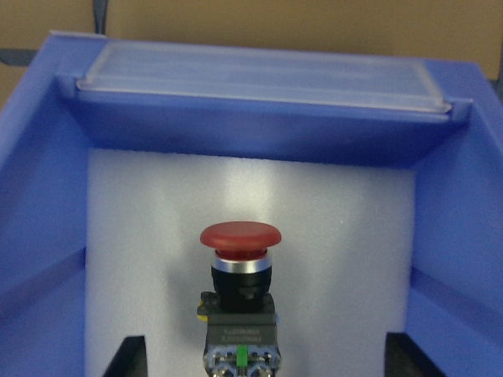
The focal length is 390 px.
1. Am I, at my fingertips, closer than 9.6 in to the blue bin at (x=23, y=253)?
Yes.
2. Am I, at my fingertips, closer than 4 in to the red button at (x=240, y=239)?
Yes.
